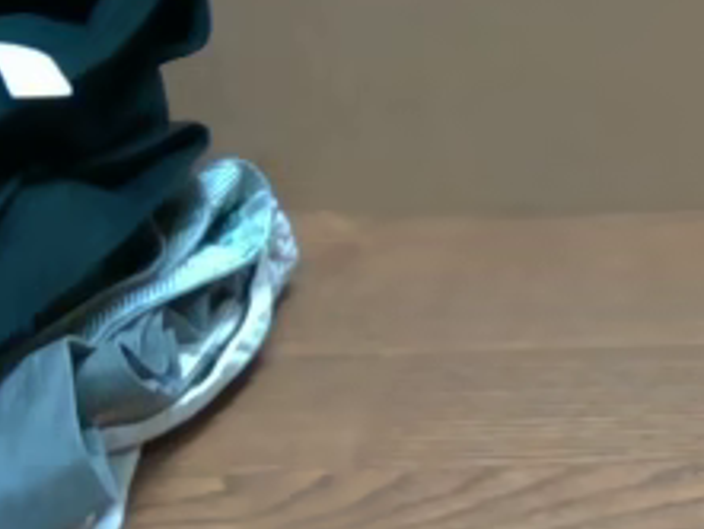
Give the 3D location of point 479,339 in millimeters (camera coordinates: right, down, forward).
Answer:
(61, 35, 489)

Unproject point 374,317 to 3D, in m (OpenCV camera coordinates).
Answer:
(0.013, 0.026, 0.516)

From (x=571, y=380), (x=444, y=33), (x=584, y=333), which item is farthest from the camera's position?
(x=444, y=33)

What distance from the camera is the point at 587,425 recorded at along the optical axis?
0.420 m

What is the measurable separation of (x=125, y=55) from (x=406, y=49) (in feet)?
0.707

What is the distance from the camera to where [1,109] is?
350mm

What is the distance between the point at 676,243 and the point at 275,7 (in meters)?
0.252

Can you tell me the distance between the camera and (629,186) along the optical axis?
607 mm

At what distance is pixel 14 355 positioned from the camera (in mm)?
350

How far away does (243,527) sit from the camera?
383 millimetres

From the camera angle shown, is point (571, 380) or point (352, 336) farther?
point (352, 336)

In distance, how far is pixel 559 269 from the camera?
1.805ft

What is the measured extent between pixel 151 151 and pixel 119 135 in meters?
0.013

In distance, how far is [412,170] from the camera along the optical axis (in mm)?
615

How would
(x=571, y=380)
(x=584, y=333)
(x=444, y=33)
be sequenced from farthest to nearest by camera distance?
(x=444, y=33)
(x=584, y=333)
(x=571, y=380)

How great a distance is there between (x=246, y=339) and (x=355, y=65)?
200mm

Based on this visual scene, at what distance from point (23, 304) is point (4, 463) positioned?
2.12 inches

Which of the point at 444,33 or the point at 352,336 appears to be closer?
the point at 352,336

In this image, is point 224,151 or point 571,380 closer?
point 571,380

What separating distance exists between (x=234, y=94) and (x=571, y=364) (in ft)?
0.833

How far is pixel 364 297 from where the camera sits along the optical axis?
0.534 metres

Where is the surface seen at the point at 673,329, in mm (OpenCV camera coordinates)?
(156, 31, 485)

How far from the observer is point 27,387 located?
0.331 m
